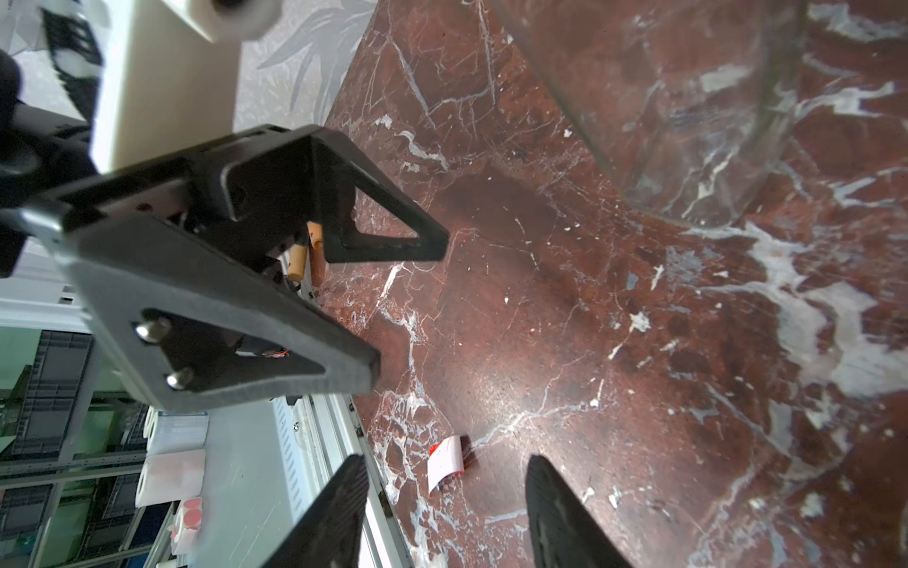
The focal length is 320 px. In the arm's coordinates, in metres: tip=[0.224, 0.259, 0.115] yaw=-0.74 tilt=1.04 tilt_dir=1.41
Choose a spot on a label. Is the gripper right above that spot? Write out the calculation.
Label: at (444, 465)
Spot straight below the gripper: (586, 443)
Offset right in the picture: about -0.099 m
Offset up in the picture: about -0.019 m
Picture right, in the arm's axes = (cos(yaw), sin(yaw)) = (cos(-0.74), sin(-0.74)) = (0.738, -0.674)
Picture up, in the arm's axes = (-sin(yaw), cos(yaw)) = (0.674, 0.738)
Move = offset right * picture right + offset up * picture up = -0.099 * (0.738, -0.674) + (-0.019) * (0.674, 0.738) = (-0.086, 0.053) m
Goal = tip + move = (0.224, 0.259) + (-0.086, 0.053) = (0.138, 0.312) m
Distance to move = sqrt((-0.086)^2 + 0.053^2) = 0.101 m
Lined up (within 0.02 m)? 0.101 >= 0.02, so no
